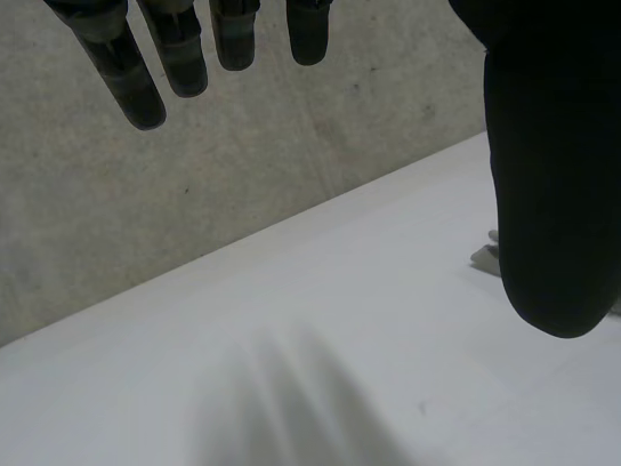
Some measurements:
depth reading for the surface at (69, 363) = 49.0 cm
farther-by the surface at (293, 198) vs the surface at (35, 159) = 11.2 cm
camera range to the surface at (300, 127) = 70.0 cm
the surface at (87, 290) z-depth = 65.1 cm
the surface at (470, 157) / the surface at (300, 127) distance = 26.9 cm
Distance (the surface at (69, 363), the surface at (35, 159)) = 28.5 cm
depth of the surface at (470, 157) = 68.8 cm
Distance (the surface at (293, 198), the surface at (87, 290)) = 33.1 cm
